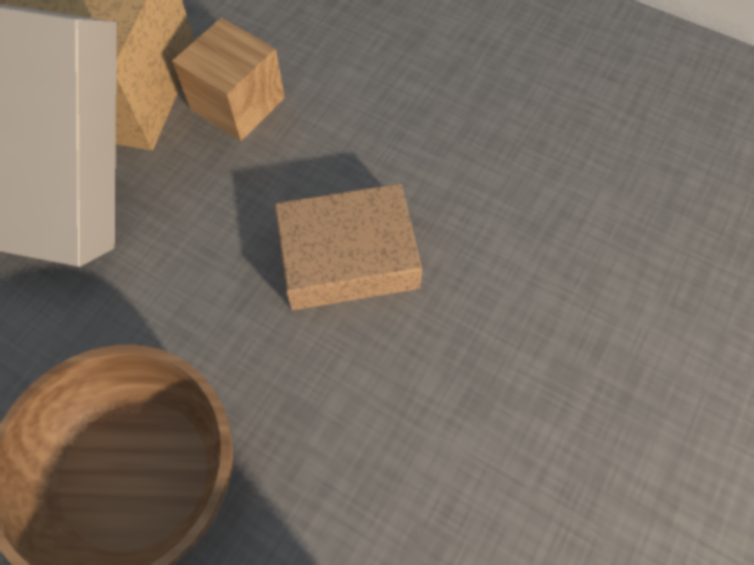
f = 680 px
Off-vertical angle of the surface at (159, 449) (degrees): 90 degrees
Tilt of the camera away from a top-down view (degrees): 26 degrees
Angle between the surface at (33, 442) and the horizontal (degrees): 67 degrees
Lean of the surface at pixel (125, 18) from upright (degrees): 90 degrees
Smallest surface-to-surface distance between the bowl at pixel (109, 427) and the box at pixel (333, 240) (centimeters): 5.3 centimeters
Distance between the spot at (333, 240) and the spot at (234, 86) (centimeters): 9.3 centimeters
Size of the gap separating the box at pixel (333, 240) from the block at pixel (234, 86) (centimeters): 5.7 centimeters
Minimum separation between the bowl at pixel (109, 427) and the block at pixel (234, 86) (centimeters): 13.1 centimeters
